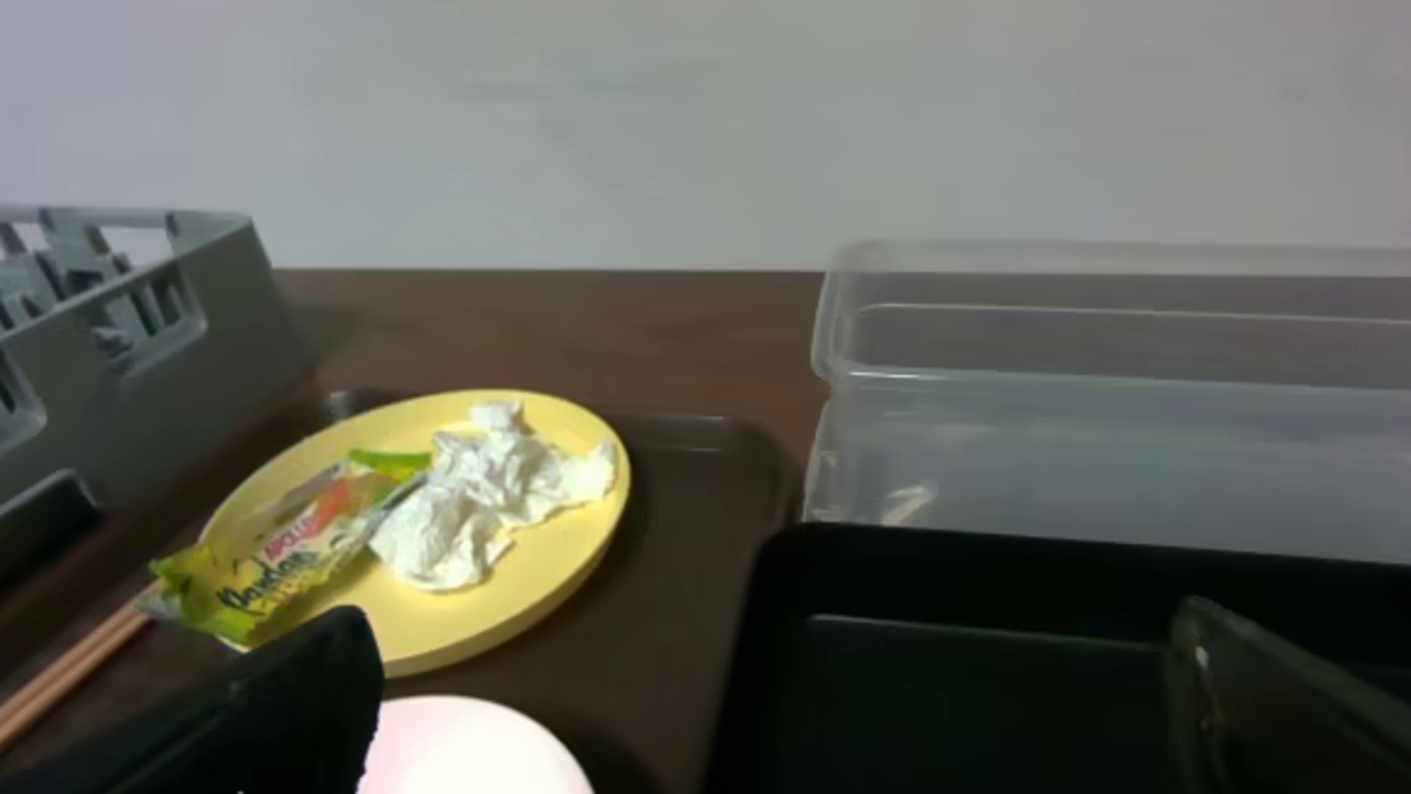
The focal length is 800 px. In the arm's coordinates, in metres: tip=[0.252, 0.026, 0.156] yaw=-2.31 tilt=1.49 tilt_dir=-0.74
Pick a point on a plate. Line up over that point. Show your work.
Plate: at (542, 572)
Spot straight below the gripper: below the picture
Offset right in the picture ≈ -0.098 m
Offset up in the picture ≈ 0.182 m
Picture right, in the arm's axes = (cos(yaw), sin(yaw)) = (cos(-2.31), sin(-2.31)) = (-0.674, -0.739)
Picture up, in the arm's axes = (-sin(yaw), cos(yaw)) = (0.739, -0.674)
Move = offset right × picture right + offset up × picture up = -0.098 × (-0.674, -0.739) + 0.182 × (0.739, -0.674) = (0.201, -0.050) m
New position = tip + move = (0.252, 0.026) + (0.201, -0.050) = (0.453, -0.024) m
Length of the move = √(0.201² + (-0.050)²) = 0.207 m
Lined up to begin with (within 0.02 m)? 0.207 ≥ 0.02, so no
